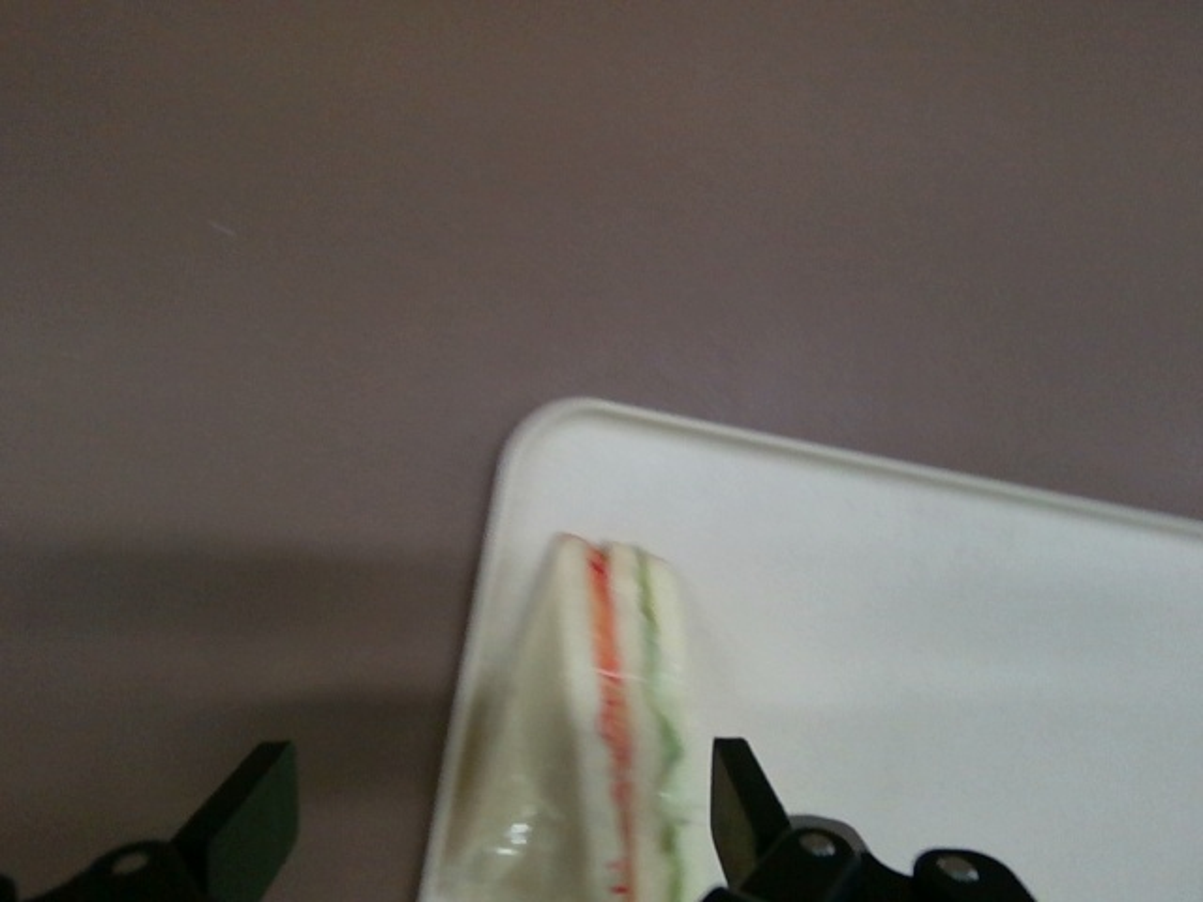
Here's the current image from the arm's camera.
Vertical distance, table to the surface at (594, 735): 3.6 centimetres.
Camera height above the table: 29.9 centimetres.
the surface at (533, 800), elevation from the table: 1.7 centimetres.
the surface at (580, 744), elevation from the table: 3.4 centimetres.
